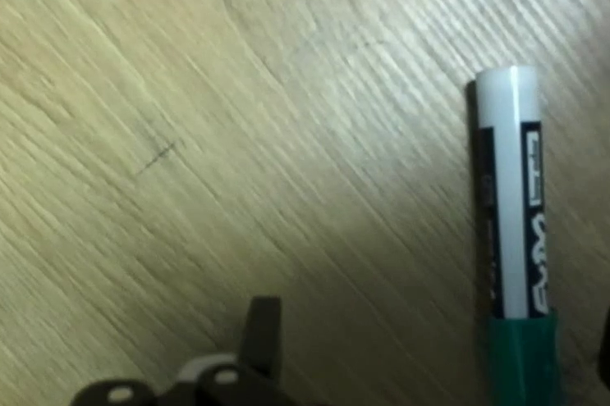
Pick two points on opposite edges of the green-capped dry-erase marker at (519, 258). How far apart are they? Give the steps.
Real size ≈ 1.8 cm
Edges: (488, 261), (547, 257)
Size in pixels = √((547 - 488)² + (261 - 257)²) = 59 px
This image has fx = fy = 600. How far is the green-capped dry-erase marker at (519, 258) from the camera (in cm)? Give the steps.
Distance = focal length · real size / size in pixels = 600 · 1.8 / 59 = 18.3 cm
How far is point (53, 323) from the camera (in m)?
0.215
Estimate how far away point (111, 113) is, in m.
0.203
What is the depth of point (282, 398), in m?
0.110
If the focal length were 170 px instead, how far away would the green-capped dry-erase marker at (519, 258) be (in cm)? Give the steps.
Distance = focal length · real size / size in pixels = 170 · 1.8 / 59 = 5.2 cm
